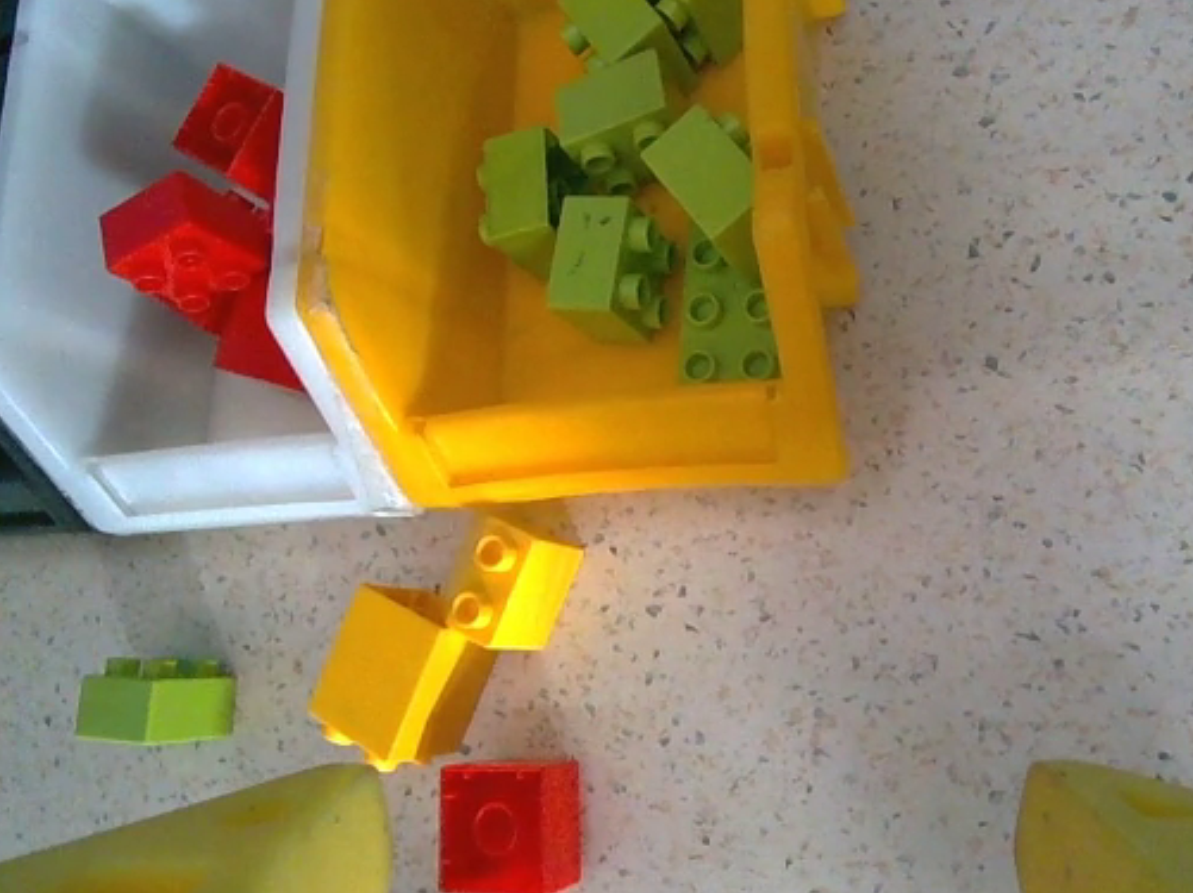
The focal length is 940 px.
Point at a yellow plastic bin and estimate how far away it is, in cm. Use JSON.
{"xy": [613, 436], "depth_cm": 22.6}
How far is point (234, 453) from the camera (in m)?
0.26
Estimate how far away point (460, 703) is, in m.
0.26
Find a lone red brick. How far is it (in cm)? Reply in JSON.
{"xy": [510, 827], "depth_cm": 23.6}
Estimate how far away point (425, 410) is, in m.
0.24
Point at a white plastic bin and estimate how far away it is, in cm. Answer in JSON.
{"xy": [208, 484], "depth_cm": 27.3}
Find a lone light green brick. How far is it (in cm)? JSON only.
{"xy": [155, 701], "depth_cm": 27.6}
